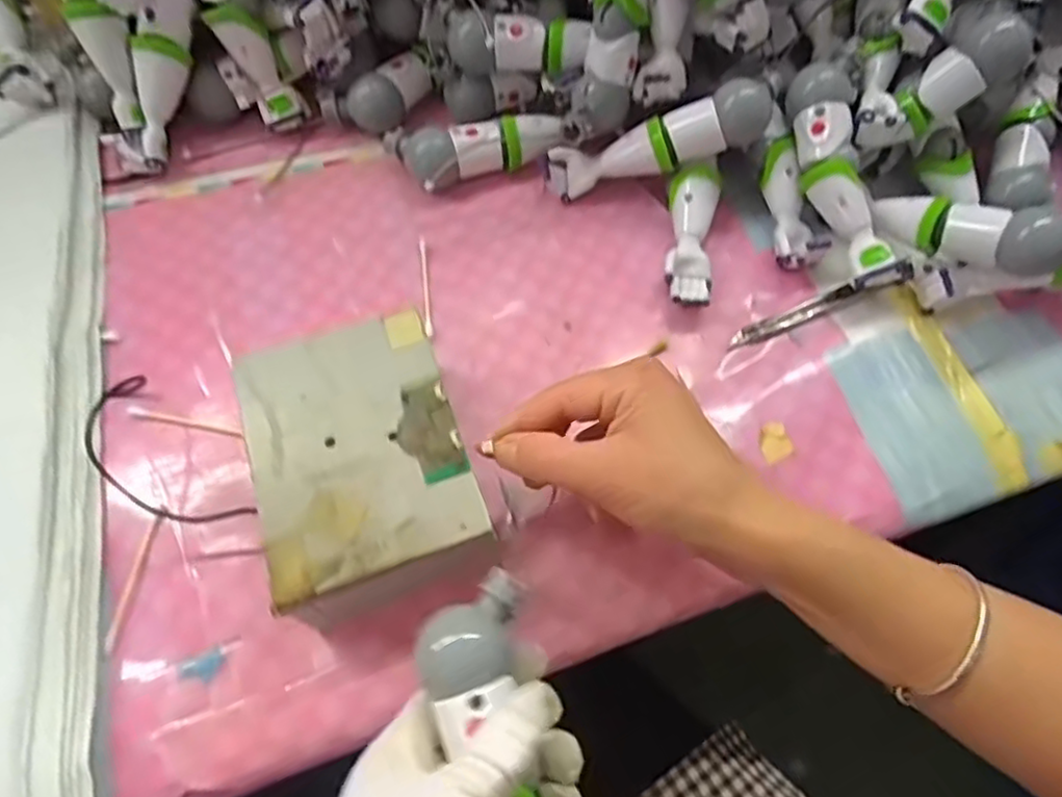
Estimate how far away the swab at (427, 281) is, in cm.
42.1
